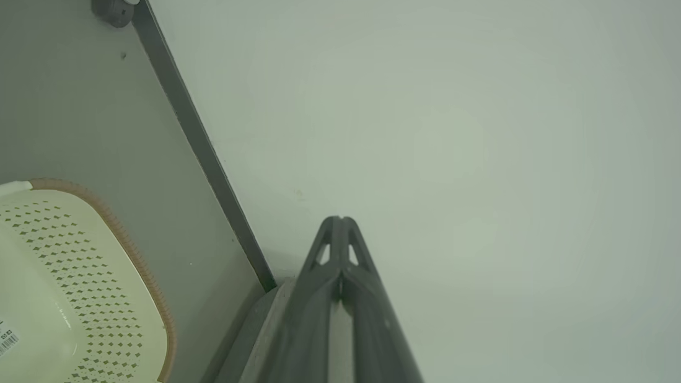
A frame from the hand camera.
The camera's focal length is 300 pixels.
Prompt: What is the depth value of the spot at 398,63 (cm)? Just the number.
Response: 36.9

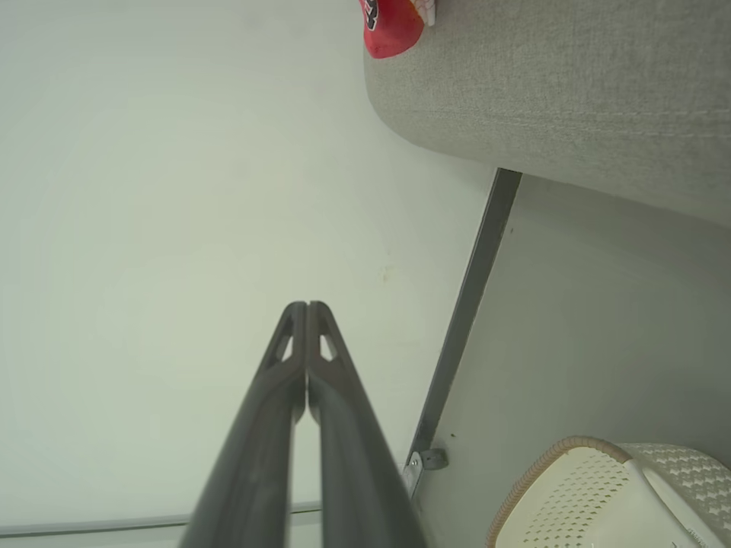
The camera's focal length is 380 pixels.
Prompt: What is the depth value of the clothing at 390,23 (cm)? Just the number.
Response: 24.0

